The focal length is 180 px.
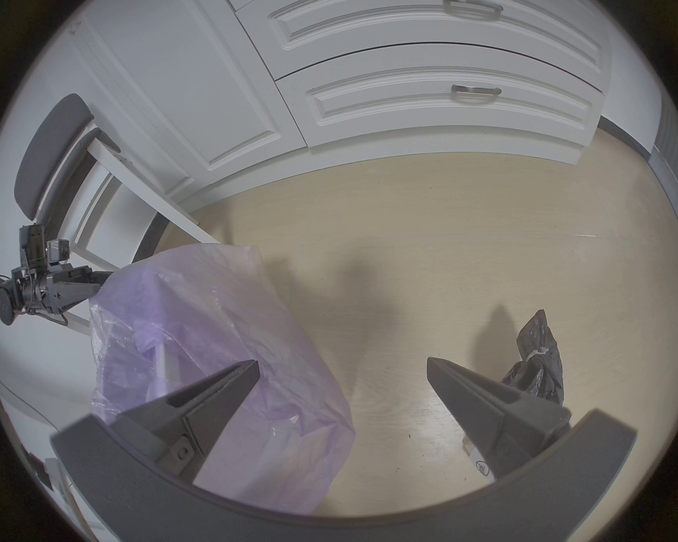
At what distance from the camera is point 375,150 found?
0.414 meters

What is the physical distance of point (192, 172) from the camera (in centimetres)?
48.6

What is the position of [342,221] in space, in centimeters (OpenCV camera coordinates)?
(0.7, -10.5, 38.2)

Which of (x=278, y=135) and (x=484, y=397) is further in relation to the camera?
(x=278, y=135)

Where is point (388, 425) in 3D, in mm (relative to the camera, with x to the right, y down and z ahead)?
(70, 216, 204)

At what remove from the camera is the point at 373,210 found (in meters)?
0.369

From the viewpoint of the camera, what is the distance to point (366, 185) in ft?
1.338

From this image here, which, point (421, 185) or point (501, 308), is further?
point (421, 185)

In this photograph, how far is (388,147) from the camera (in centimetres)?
40.0

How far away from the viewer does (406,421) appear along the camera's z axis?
19.9 centimetres

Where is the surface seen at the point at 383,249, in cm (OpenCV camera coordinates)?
(8.0, -3.8, 32.3)

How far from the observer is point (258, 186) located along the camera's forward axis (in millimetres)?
570

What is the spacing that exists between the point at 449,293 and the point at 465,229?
0.127 meters

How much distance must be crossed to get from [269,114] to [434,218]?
434 mm

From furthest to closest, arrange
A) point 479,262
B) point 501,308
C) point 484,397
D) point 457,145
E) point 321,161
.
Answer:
point 321,161, point 457,145, point 479,262, point 501,308, point 484,397

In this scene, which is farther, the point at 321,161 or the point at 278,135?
the point at 321,161

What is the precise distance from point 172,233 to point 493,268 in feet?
3.988

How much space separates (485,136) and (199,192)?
0.956 meters

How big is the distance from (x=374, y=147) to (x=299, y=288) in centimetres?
38.8

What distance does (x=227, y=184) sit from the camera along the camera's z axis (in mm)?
555

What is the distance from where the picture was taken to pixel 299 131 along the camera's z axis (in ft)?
1.232

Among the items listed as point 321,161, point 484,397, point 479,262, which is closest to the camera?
point 484,397

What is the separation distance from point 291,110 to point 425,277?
0.448 m
